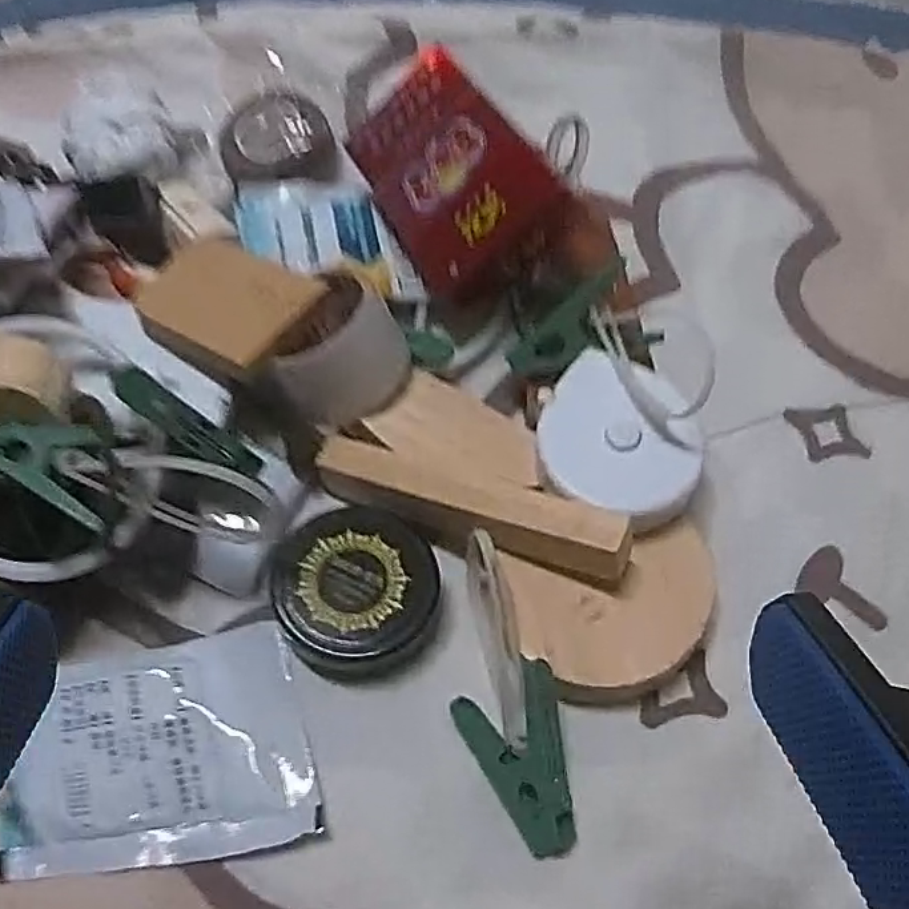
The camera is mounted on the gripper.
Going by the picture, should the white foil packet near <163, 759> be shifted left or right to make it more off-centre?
Left

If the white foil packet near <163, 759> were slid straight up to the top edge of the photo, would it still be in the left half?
Yes

